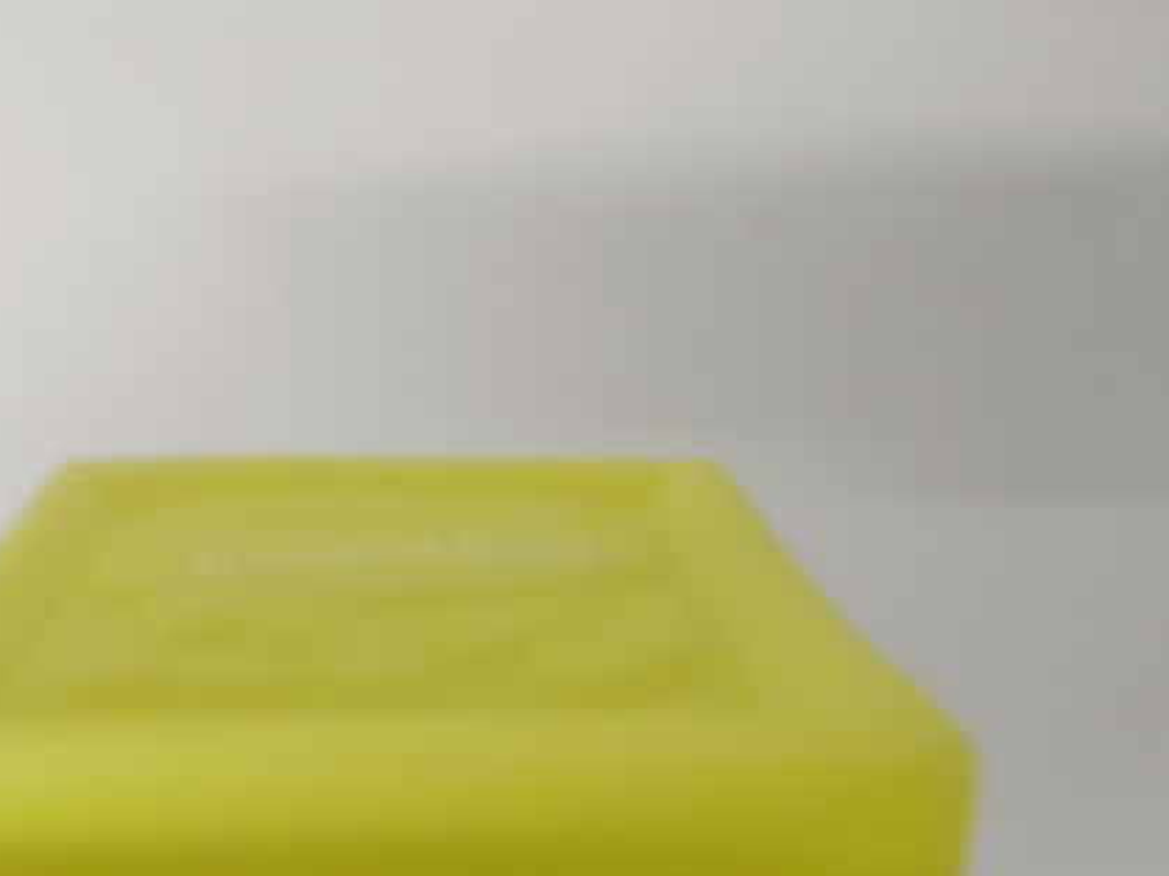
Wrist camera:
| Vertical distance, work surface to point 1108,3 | 0.000 m |
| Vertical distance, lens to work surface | 0.253 m |
